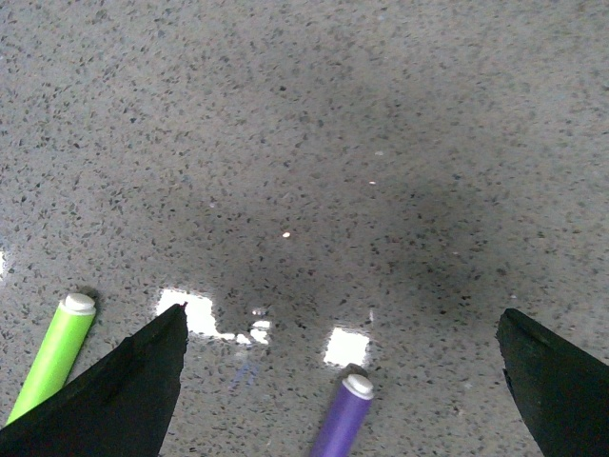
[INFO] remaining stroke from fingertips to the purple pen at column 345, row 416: 25 mm
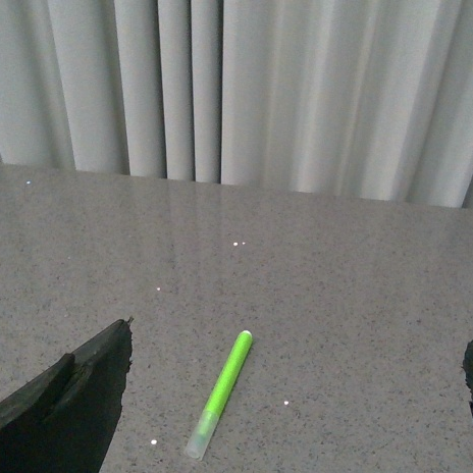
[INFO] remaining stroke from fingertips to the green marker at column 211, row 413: 144 mm
